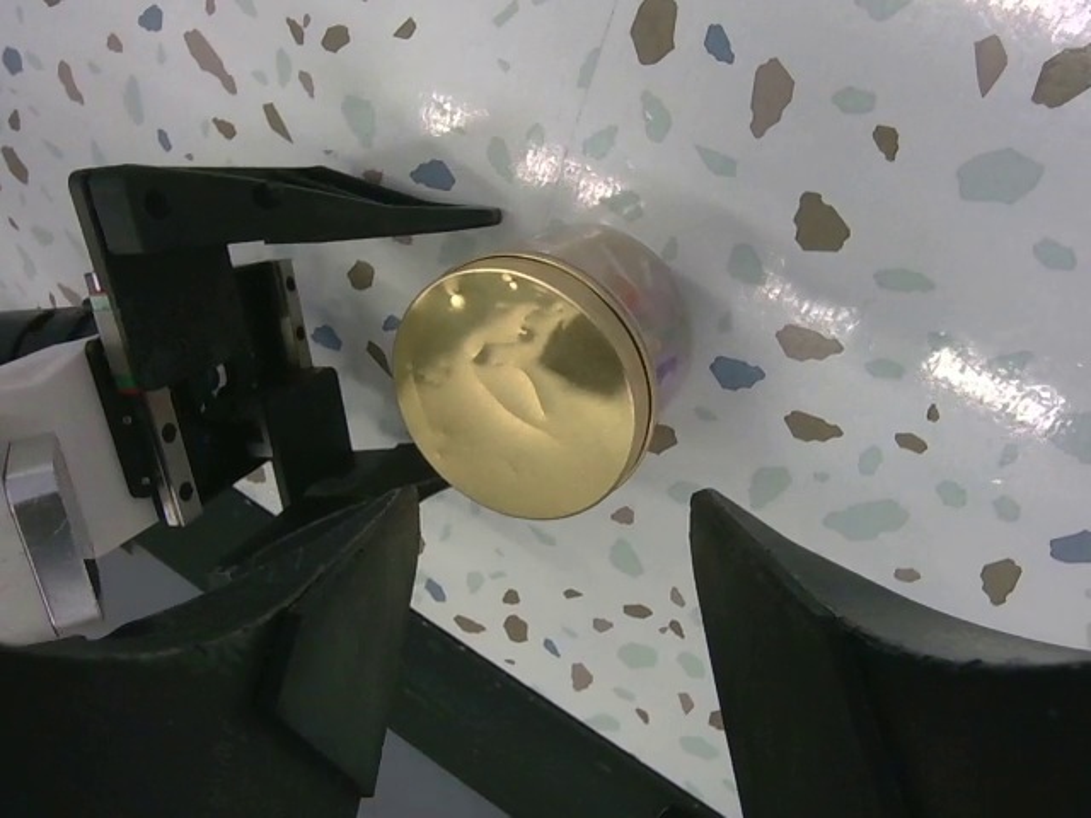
[request] is the gold lid thinner than 3.3 cm across
Reply YES or NO.
[reply] NO
